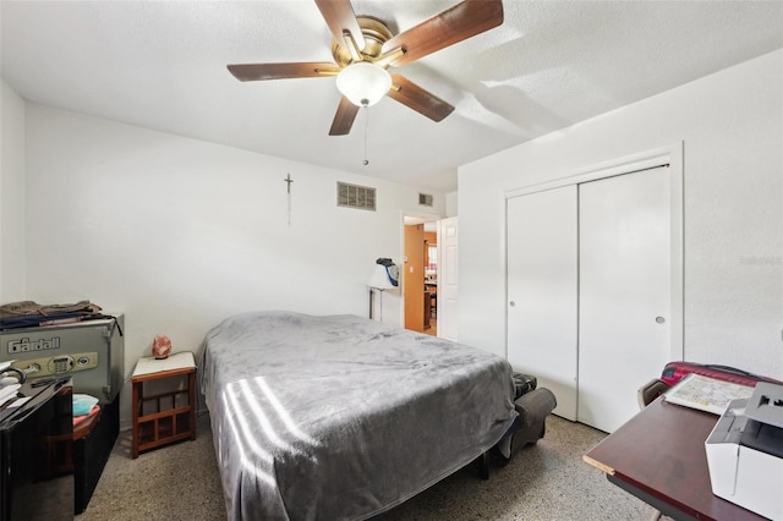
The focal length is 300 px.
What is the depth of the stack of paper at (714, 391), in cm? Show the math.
Endpoints: (664, 397), (754, 387)
True span ≈ 38.6 cm
Span in the image = √((754 - 664)² + (397 - 387)²) = 91 px
Distance from the camera = focal length · true span / span in the image = 300 · 38.6 / 91 = 127.3 cm
